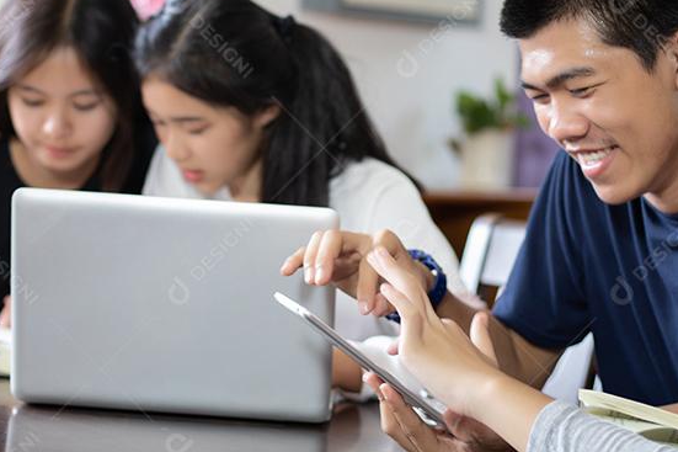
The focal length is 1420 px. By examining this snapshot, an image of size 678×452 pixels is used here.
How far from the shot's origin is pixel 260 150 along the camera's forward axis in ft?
6.82

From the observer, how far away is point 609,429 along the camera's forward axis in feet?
3.49

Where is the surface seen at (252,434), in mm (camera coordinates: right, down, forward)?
(-82, 196, 1360)

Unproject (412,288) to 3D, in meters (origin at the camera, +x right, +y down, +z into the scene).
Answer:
(0.06, 0.05, 1.21)

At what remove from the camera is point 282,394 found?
1.41m

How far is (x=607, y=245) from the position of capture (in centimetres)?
160

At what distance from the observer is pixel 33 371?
1440 millimetres

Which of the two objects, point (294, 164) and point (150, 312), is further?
point (294, 164)

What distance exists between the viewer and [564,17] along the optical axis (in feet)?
4.82

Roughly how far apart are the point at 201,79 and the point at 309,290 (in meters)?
0.68

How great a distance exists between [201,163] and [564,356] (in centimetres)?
58

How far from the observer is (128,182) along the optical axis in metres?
2.22

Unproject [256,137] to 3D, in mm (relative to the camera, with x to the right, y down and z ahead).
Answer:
(-120, -129, 2061)

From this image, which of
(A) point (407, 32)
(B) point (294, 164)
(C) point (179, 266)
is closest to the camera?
(C) point (179, 266)

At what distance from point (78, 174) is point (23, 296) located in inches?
31.7

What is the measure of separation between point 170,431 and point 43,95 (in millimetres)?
865

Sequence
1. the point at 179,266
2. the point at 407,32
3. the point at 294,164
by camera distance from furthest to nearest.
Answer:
the point at 407,32 → the point at 294,164 → the point at 179,266

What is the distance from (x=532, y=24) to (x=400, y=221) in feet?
1.58

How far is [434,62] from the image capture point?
4.25m

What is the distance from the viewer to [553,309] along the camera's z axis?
5.38ft

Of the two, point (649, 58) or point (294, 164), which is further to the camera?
point (294, 164)

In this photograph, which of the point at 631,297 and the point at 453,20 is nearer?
the point at 631,297

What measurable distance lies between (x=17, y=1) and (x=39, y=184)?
0.28 metres
